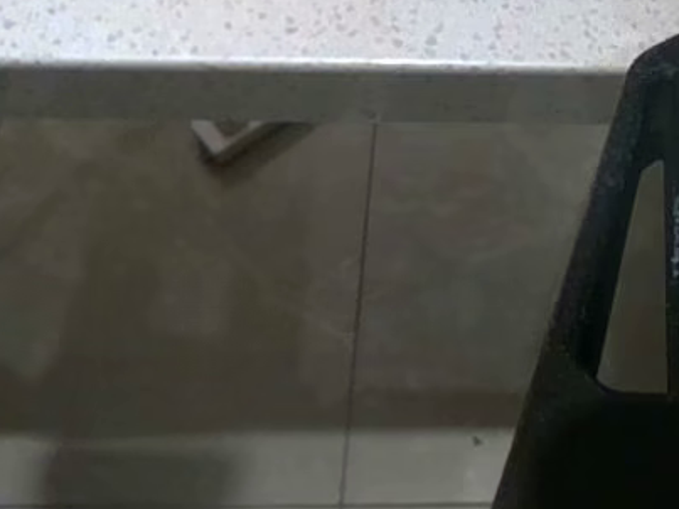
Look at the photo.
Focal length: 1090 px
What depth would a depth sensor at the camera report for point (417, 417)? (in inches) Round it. 46 inches
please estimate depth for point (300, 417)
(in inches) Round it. 47 inches
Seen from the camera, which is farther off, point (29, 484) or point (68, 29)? point (29, 484)
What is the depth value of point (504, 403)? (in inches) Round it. 46 inches
